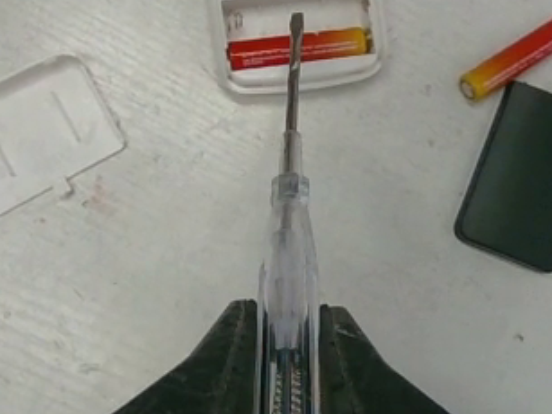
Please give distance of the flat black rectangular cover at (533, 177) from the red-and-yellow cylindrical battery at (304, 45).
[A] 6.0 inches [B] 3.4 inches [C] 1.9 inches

[B]

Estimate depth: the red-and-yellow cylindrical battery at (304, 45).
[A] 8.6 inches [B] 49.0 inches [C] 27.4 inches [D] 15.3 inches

[A]

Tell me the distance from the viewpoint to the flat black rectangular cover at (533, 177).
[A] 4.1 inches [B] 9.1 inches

[B]

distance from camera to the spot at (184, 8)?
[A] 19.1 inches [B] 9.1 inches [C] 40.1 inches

[B]

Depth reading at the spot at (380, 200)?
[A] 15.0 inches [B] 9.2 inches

[B]

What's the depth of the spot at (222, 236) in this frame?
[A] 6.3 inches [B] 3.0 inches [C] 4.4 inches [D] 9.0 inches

[D]

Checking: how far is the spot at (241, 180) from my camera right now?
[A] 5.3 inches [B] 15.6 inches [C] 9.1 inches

[C]

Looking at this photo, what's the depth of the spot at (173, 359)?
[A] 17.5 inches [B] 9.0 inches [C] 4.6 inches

[B]

